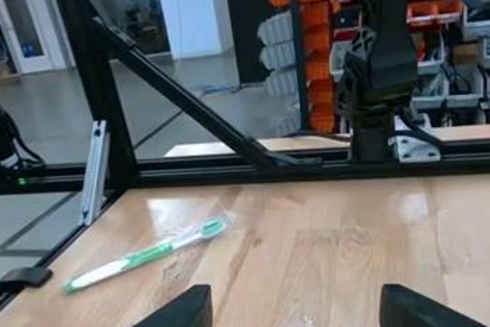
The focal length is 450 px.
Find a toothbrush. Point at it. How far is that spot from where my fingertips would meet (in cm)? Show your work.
Where the fingertips would meet: at (295, 300), depth ≈ 10.9 cm
Toothbrush: at (155, 252), depth ≈ 49.6 cm
Forward = object depth - fingertip depth = 49.6 - 10.9 = 38.7 cm
Right of the fingertips ≈ -11.6 cm
Down from the fingertips ≈ 1.3 cm
Total distance = sqrt(forward^2 + right^2 + down^2) = sqrt(38.7^2 + (-11.6)^2 + 1.3^2) = 40.4 cm
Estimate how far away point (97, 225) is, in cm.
59.1
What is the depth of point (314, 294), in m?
0.401
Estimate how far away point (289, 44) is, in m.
2.481
